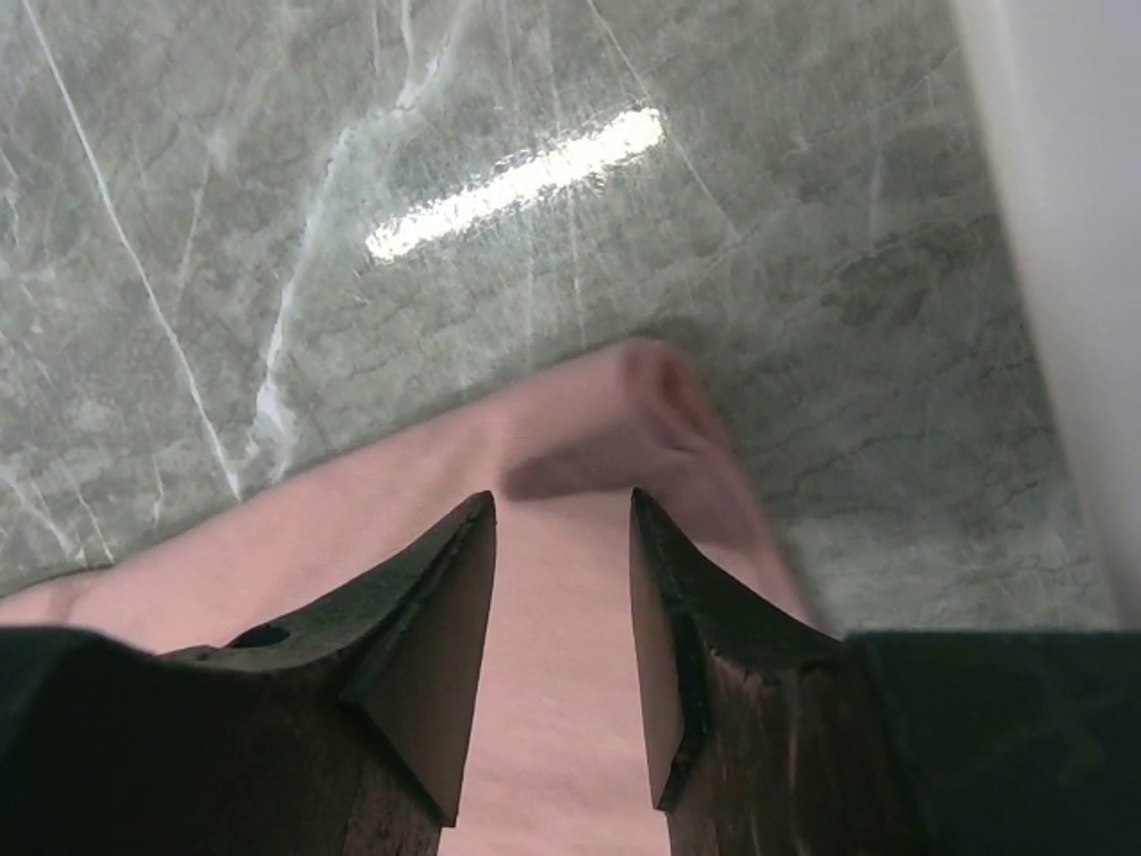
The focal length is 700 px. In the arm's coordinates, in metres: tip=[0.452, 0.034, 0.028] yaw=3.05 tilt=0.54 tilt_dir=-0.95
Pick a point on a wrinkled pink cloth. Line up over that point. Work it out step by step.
Wrinkled pink cloth: at (615, 419)
Where the gripper would land: (576, 490)
Gap right in the image ≈ 0.010 m
Gap up in the image ≈ 0.020 m
Image right, in the arm's axes = (cos(yaw), sin(yaw)) = (cos(3.05), sin(3.05)) = (-0.996, 0.091)
Image up, in the arm's axes = (-sin(yaw), cos(yaw)) = (-0.091, -0.996)
Move = gap right × image right + gap up × image up = 0.010 × (-0.996, 0.091) + 0.020 × (-0.091, -0.996) = (-0.012, -0.019) m
New position = tip + move = (0.452, 0.034) + (-0.012, -0.019) = (0.440, 0.015) m
Length of the move = √((-0.012)² + (-0.019)²) = 0.022 m
Lined up before moving (within 0.02 m)? 0.022 ≥ 0.02, so no
